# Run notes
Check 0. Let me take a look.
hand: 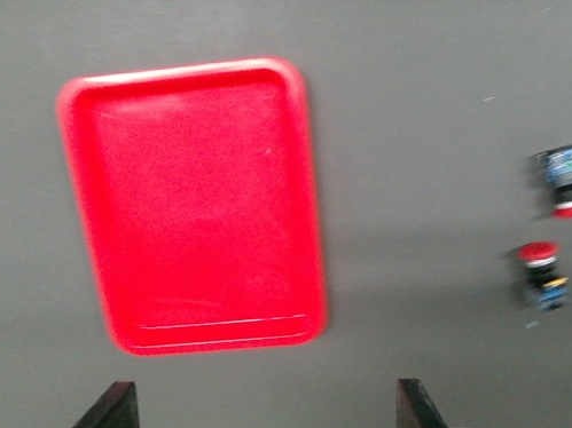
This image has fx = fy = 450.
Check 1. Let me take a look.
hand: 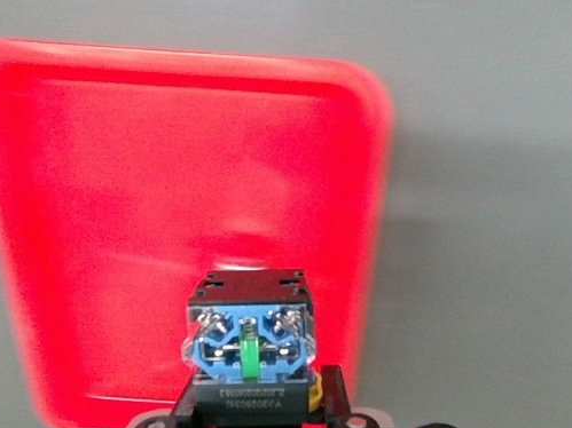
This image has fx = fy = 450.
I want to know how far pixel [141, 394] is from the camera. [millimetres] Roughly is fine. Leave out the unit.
408
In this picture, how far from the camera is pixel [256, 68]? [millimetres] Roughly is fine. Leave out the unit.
293
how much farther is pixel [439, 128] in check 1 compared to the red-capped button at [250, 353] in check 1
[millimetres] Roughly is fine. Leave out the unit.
194
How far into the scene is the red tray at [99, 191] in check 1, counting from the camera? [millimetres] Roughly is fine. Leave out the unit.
338
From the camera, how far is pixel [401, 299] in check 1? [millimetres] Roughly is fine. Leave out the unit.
364
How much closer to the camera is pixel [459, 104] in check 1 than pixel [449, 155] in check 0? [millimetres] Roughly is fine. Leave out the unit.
202
